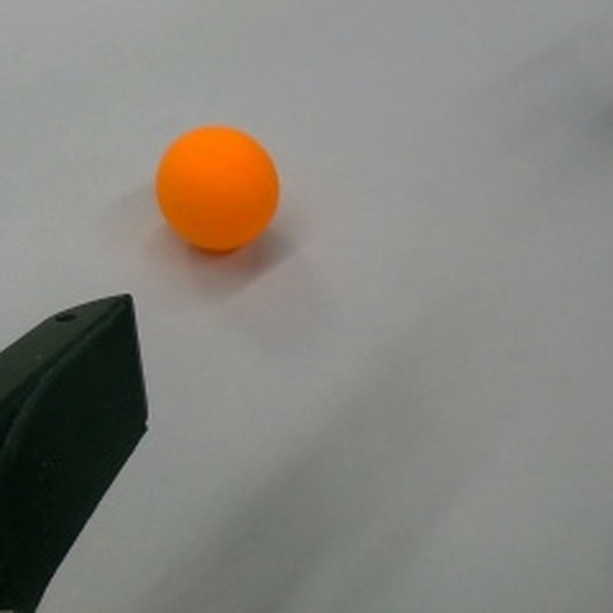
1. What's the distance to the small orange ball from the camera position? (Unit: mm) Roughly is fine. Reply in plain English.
As far as I can tell, the small orange ball is 172 millimetres from the camera.
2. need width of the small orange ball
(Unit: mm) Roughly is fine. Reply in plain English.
The true width of the small orange ball is 39 millimetres.
